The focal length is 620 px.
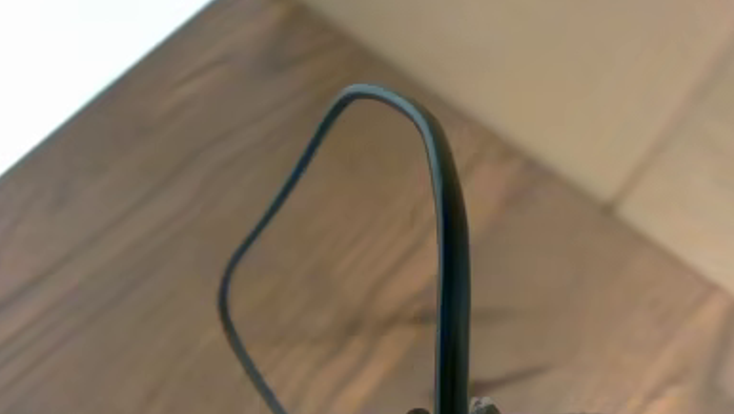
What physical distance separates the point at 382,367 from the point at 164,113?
0.29m

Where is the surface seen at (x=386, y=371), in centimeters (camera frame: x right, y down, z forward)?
(1.5, 12.1, 45.2)

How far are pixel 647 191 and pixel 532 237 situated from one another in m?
0.10

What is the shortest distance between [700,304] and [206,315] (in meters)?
0.38

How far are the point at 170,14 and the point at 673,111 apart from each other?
0.44 metres

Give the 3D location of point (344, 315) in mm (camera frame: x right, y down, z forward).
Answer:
(-16, 83, 473)

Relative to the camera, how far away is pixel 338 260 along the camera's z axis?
49.3 centimetres

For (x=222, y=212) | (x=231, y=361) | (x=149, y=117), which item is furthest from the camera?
(x=149, y=117)

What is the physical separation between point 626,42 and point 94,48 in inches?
16.59

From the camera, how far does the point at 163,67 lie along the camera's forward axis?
58.6cm

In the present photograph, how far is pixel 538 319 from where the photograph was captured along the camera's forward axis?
0.46 metres

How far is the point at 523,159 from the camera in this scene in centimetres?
52.2

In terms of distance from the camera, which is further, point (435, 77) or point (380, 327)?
point (435, 77)

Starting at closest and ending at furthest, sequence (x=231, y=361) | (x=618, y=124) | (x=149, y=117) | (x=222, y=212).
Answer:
(x=618, y=124), (x=231, y=361), (x=222, y=212), (x=149, y=117)

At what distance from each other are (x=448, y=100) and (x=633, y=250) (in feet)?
0.67

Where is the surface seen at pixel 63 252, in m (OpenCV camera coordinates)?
(-0.235, 0.037, 0.512)

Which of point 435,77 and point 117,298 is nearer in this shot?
point 117,298

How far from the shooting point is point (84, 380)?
0.47 meters

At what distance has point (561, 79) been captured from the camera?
425 mm

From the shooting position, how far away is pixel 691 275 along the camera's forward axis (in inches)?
18.36

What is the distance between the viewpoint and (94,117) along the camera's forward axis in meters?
0.57

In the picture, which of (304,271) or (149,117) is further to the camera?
(149,117)

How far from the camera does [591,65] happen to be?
0.40 meters
